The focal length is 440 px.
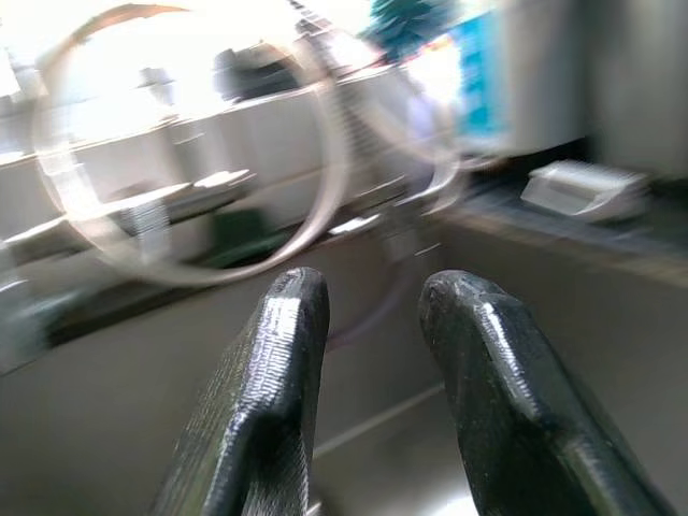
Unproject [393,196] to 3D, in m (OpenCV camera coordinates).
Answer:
(0.033, -0.044, 0.301)

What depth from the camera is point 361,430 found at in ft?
1.584

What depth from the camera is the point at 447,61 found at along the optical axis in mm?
446

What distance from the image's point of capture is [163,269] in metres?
0.353

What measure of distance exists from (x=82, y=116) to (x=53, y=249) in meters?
0.114

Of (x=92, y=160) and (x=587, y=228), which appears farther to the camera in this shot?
(x=92, y=160)

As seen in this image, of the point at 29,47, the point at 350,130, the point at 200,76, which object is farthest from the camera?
the point at 200,76

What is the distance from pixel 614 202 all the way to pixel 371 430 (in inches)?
13.25

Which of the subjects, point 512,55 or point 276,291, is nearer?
point 276,291

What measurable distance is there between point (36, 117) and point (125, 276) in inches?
5.73

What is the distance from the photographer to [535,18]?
1.116 ft

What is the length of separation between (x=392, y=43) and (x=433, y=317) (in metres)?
0.258

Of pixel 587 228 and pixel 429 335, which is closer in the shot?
pixel 429 335

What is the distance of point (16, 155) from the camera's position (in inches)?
13.81

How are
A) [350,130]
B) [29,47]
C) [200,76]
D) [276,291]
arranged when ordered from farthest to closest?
[200,76] → [29,47] → [350,130] → [276,291]

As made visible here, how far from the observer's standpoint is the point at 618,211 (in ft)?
0.975

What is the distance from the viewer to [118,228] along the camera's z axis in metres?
0.353

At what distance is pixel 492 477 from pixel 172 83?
0.401m

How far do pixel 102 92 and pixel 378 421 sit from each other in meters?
0.427

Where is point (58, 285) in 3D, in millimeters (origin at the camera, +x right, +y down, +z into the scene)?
(-252, 23, 372)

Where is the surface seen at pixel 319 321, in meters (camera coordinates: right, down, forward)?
(-0.005, 0.012, 0.085)

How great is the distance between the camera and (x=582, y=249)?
0.938 feet

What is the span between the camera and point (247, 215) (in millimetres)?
423
